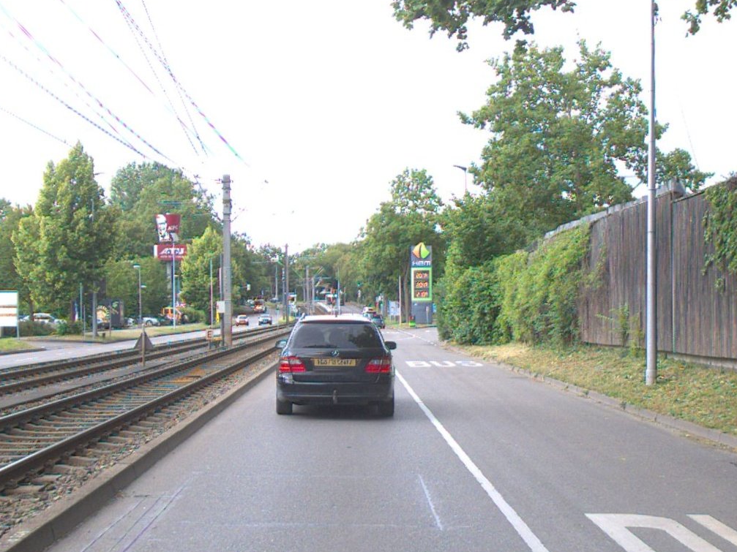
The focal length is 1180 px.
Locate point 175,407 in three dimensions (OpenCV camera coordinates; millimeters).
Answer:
(-2995, 1947, 18264)

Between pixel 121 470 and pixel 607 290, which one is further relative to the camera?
pixel 607 290

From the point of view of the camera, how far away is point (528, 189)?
51.2 m

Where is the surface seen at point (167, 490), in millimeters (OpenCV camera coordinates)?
(-1694, 1729, 9915)

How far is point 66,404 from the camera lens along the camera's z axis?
18364 millimetres

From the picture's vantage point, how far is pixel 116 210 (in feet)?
253

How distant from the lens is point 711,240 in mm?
20845

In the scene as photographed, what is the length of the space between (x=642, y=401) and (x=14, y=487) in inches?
456

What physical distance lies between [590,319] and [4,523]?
24.3 meters

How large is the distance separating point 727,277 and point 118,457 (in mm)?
11929

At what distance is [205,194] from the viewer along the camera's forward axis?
2117 inches

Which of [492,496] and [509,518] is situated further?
[492,496]

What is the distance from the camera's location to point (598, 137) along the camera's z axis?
160 feet

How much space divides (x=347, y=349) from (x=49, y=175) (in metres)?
63.2

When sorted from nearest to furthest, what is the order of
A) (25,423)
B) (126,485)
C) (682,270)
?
(126,485) < (25,423) < (682,270)

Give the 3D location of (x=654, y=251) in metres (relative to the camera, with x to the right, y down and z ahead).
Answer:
(5.93, -0.47, 24.55)

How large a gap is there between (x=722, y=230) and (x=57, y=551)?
14.9 meters

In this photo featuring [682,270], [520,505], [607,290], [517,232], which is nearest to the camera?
[520,505]

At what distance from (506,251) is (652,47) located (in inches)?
1127

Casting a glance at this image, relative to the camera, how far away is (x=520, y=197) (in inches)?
1932

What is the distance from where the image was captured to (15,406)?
18.4m

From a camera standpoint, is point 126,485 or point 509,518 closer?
point 509,518

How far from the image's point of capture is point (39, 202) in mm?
74800
